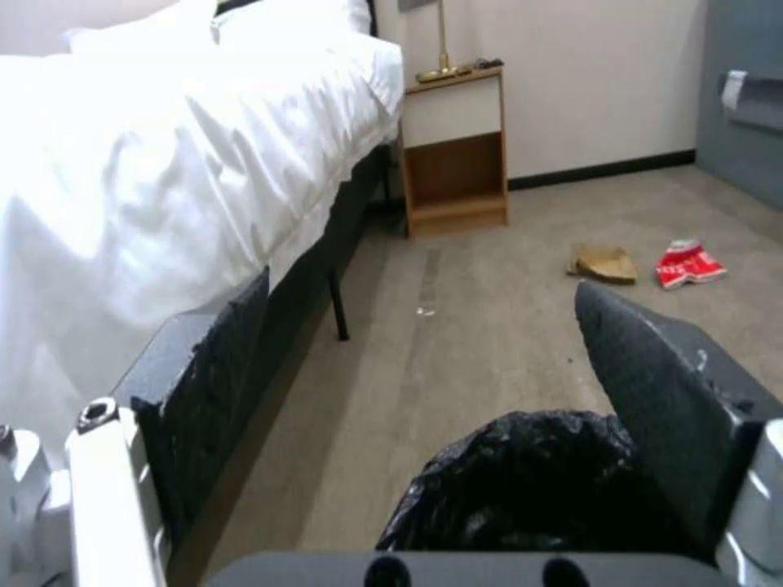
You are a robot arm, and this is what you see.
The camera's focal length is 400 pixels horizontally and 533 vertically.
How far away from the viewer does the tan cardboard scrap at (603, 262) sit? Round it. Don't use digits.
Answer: one hundred nine centimetres
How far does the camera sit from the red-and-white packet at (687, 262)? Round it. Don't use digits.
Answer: one hundred three centimetres
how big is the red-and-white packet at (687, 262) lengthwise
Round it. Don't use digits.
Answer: fifteen centimetres
